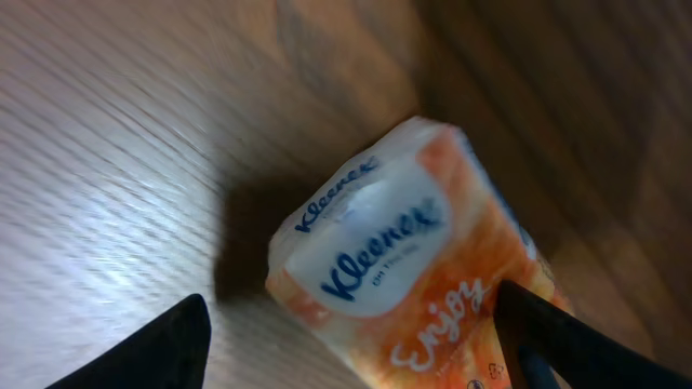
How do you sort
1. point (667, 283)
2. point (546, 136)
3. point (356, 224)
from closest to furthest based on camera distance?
point (356, 224) < point (546, 136) < point (667, 283)

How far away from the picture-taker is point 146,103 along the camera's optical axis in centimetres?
8.3

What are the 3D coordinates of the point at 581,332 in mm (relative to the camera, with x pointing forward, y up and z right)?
(65, -26, 44)

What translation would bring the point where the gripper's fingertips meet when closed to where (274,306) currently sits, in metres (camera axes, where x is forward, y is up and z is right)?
(0.007, 0.002, -0.020)

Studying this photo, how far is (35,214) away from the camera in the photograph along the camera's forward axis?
3.38 inches

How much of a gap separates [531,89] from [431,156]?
4.4 cm

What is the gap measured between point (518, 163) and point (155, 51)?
0.329ft

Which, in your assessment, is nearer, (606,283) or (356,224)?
(356,224)

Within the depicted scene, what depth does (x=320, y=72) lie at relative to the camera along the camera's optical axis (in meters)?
0.087

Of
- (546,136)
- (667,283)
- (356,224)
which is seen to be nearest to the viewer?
(356,224)

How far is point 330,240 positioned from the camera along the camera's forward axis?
7.4 cm

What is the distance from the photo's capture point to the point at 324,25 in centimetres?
8.4

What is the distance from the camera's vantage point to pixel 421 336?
8.2cm

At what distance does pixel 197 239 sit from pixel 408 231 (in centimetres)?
5.6

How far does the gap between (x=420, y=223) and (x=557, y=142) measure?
57mm

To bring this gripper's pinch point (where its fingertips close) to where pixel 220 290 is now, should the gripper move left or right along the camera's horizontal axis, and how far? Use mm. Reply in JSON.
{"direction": "left", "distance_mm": 34}

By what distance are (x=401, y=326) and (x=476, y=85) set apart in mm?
65

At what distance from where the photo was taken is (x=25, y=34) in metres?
0.076

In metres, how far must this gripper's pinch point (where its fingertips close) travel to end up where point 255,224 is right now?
0.035

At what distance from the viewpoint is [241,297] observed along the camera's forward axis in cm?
10.0

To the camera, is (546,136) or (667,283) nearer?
(546,136)

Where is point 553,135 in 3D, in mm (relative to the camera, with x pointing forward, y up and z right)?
(102, 17, 61)

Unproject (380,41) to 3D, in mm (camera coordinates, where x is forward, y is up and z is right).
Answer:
(87, 38, 9)

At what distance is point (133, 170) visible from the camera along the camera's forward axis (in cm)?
8.7

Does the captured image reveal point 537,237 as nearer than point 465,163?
No

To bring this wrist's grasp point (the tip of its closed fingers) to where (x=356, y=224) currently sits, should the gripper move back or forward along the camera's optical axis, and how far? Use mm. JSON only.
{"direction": "back", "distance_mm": 20}

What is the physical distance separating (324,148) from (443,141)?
1.22 inches
